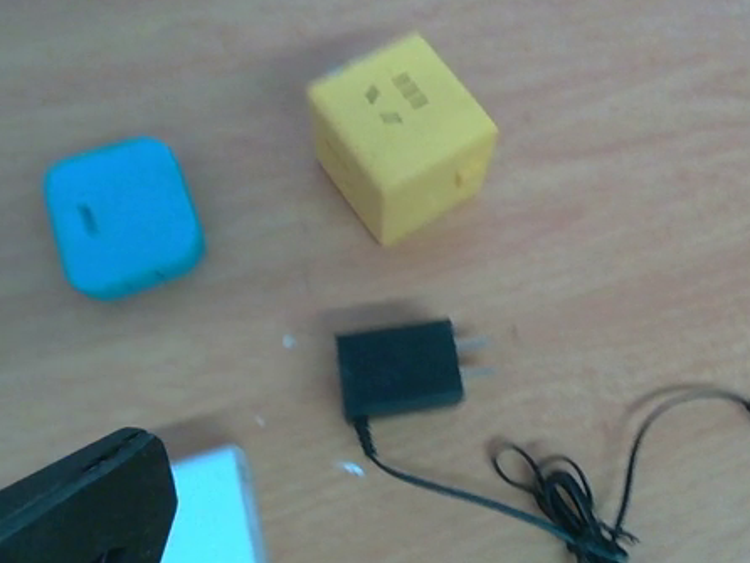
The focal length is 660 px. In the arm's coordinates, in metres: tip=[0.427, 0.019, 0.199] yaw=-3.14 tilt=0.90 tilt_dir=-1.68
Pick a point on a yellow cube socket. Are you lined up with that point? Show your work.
Yellow cube socket: at (404, 140)
Where the gripper would land if lowered vertically: (409, 517)
Offset right in the image ≈ -0.013 m
Offset up in the image ≈ 0.138 m
Image right, in the arm's axes = (cos(yaw), sin(yaw)) = (cos(-3.14), sin(-3.14)) = (-1.000, -0.002)
Image up, in the arm's axes = (-sin(yaw), cos(yaw)) = (0.002, -1.000)
Move = offset right × image right + offset up × image up = -0.013 × (-1.000, -0.002) + 0.138 × (0.002, -1.000) = (0.013, -0.138) m
Goal = tip + move = (0.427, 0.019) + (0.013, -0.138) = (0.440, -0.119) m
Length of the move = √(0.013² + (-0.138)²) = 0.139 m
Lined up (within 0.02 m)? 0.139 ≥ 0.02, so no
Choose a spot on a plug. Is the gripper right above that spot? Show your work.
Plug: at (397, 370)
Where the gripper would land if lowered vertically: (409, 517)
Offset right in the image ≈ -0.009 m
Offset up in the image ≈ 0.053 m
Image right, in the arm's axes = (cos(yaw), sin(yaw)) = (cos(-3.14), sin(-3.14)) = (-1.000, -0.002)
Image up, in the arm's axes = (-sin(yaw), cos(yaw)) = (0.002, -1.000)
Move = offset right × image right + offset up × image up = -0.009 × (-1.000, -0.002) + 0.053 × (0.002, -1.000) = (0.009, -0.053) m
Goal = tip + move = (0.427, 0.019) + (0.009, -0.053) = (0.436, -0.034) m
Length of the move = √(0.009² + (-0.053)²) = 0.054 m
Lined up (within 0.02 m)? 0.054 ≥ 0.02, so no
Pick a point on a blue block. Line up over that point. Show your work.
Blue block: at (120, 207)
Where the gripper would land if lowered vertically: (409, 517)
Offset right in the image ≈ -0.133 m
Offset up in the image ≈ 0.119 m
Image right, in the arm's axes = (cos(yaw), sin(yaw)) = (cos(-3.14), sin(-3.14)) = (-1.000, -0.002)
Image up, in the arm's axes = (-sin(yaw), cos(yaw)) = (0.002, -1.000)
Move = offset right × image right + offset up × image up = -0.133 × (-1.000, -0.002) + 0.119 × (0.002, -1.000) = (0.133, -0.119) m
Goal = tip + move = (0.427, 0.019) + (0.133, -0.119) = (0.560, -0.100) m
Length of the move = √(0.133² + (-0.119)²) = 0.178 m
Lined up already (within 0.02 m)? 0.178 ≥ 0.02, so no
